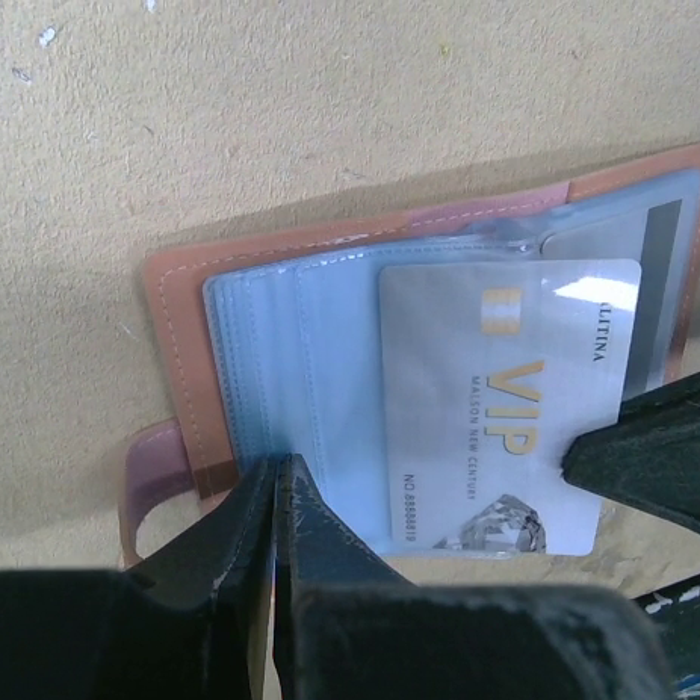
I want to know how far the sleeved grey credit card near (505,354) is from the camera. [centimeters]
13.5 cm.
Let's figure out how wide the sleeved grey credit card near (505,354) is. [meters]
0.054 m.
